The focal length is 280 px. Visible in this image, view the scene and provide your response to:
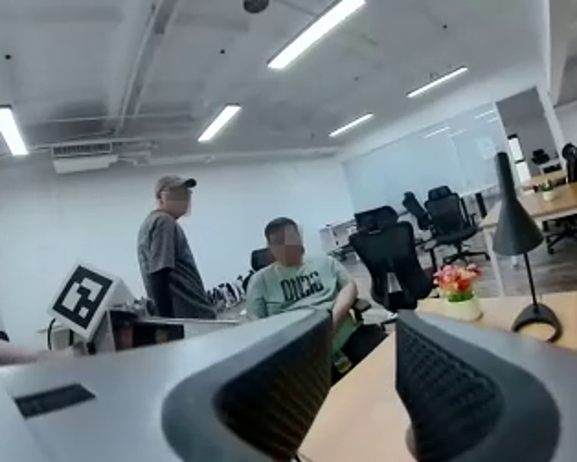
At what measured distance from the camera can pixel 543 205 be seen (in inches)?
63.87

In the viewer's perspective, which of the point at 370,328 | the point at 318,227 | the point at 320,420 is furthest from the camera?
the point at 318,227

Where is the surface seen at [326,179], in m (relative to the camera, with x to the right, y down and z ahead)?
(0.915, -1.275, 6.793)

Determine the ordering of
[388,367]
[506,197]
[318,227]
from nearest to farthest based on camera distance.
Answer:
[506,197]
[388,367]
[318,227]

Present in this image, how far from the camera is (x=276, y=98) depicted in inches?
201.03

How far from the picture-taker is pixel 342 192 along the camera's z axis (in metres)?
6.905

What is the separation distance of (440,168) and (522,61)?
266.8 centimetres

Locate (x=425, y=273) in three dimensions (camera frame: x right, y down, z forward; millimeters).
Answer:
(1025, 356, 1958)

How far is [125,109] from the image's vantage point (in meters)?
3.645

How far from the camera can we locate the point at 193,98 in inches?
172.83

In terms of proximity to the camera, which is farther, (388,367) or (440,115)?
(440,115)

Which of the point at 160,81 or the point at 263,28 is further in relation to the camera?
the point at 160,81

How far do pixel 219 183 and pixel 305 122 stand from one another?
2575mm

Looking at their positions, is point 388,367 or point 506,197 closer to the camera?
point 506,197

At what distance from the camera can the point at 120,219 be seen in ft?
15.372

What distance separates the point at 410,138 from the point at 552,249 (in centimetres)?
370.3

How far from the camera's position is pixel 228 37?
3.012m

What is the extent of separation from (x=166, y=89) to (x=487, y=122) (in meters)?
5.740

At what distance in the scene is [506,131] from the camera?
3988mm

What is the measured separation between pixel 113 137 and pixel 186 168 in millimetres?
1576

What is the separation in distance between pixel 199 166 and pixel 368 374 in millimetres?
5429

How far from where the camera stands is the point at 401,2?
263.2 centimetres

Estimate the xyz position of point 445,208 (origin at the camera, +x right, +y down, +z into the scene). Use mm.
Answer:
(2117, -250, 3353)
